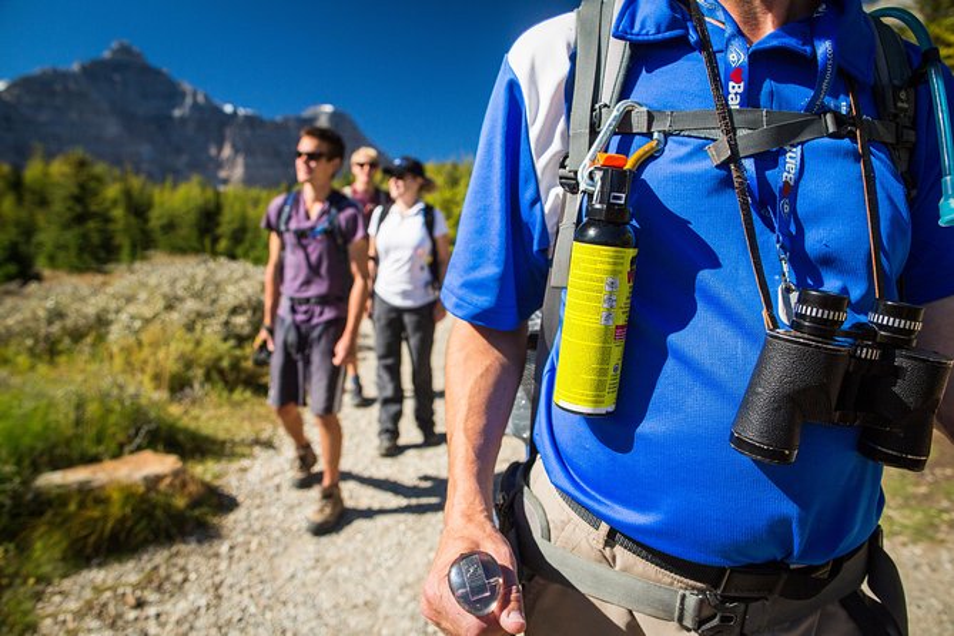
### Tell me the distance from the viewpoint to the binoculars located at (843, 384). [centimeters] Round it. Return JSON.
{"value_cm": 52}

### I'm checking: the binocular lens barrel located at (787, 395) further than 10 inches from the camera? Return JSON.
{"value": true}

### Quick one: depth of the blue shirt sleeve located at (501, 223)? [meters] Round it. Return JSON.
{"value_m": 0.60}

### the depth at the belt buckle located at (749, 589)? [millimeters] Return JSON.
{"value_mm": 557}

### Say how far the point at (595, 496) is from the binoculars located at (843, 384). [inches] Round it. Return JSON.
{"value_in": 9}

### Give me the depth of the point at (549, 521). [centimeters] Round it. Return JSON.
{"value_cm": 62}

